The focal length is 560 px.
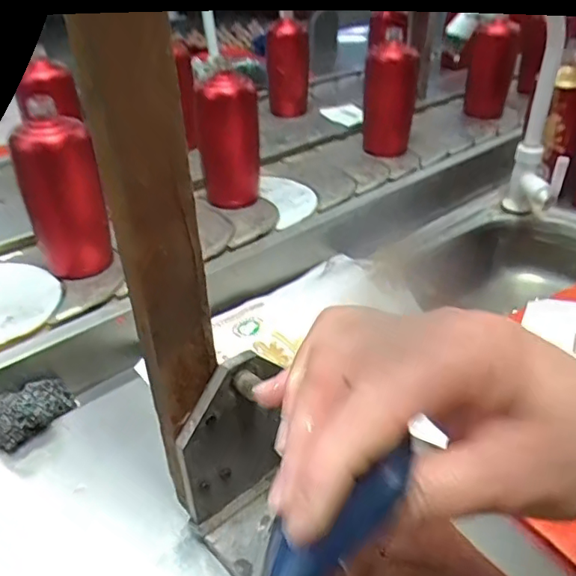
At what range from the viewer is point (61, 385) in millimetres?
526

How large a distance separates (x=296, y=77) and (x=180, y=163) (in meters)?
0.802

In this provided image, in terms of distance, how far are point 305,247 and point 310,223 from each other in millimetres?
33

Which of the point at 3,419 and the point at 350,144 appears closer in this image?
the point at 3,419

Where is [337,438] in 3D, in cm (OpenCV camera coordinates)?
(1.4, 4.3, 16.0)

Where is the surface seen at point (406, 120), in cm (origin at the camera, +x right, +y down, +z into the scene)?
(17.9, -25.3, 84.1)

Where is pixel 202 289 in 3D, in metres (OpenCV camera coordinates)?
(-0.049, 0.001, 0.317)

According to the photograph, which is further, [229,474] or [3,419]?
[3,419]

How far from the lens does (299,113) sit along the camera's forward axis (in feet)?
3.371

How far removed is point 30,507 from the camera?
0.417 metres

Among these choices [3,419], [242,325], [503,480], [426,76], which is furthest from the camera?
[426,76]

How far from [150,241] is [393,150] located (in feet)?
2.362

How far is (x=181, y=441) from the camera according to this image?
0.343m

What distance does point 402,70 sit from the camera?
795 mm

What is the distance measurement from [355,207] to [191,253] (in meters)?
0.477

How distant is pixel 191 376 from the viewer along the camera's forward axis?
33.8 centimetres

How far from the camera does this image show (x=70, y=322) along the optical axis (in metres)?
0.564

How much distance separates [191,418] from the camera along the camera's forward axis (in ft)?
1.136

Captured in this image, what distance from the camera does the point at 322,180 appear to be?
33.26 inches

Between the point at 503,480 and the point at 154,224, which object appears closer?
the point at 503,480

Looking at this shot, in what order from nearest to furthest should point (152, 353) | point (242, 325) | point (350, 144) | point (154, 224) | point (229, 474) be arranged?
1. point (154, 224)
2. point (152, 353)
3. point (229, 474)
4. point (242, 325)
5. point (350, 144)

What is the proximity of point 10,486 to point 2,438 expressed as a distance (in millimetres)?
41

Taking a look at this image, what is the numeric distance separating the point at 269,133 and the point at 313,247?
12.43 inches
